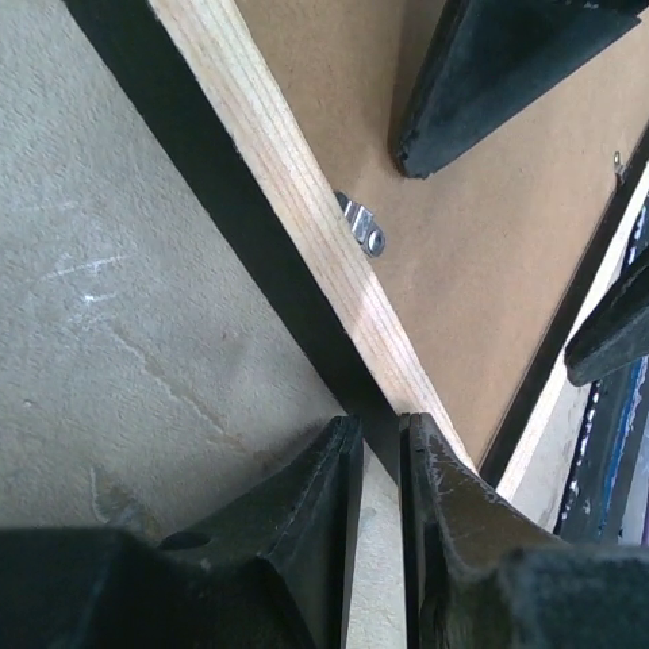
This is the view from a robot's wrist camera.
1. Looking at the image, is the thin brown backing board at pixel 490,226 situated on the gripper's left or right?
right
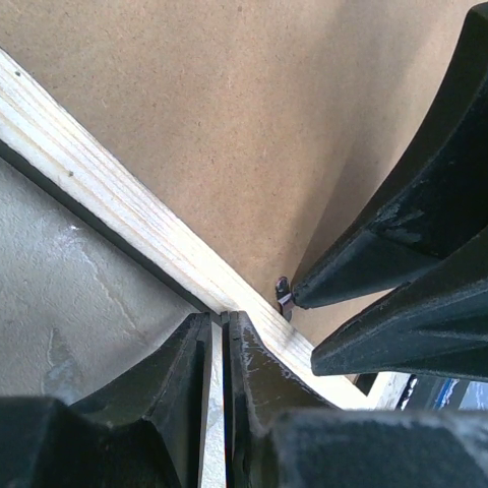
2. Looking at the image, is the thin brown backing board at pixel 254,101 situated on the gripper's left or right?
right
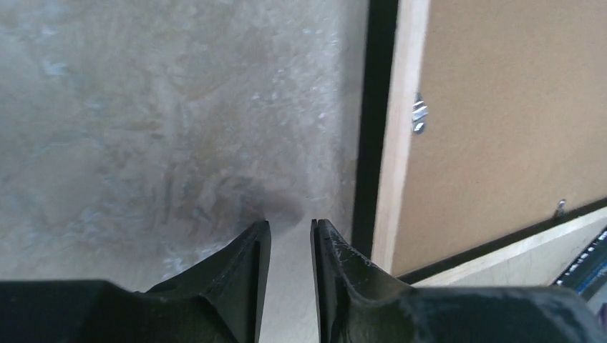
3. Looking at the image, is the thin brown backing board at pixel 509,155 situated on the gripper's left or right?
right
